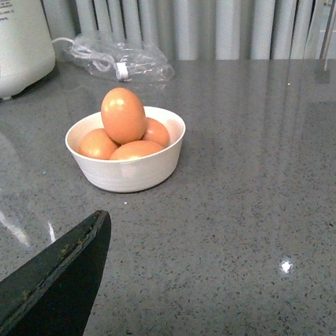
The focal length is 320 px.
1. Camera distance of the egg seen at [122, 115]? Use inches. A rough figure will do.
Approximately 12 in
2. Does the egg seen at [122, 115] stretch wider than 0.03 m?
Yes
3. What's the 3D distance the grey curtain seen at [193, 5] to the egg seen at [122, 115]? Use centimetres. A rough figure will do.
Approximately 49 cm
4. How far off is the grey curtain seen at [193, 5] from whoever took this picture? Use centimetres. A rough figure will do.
Approximately 69 cm
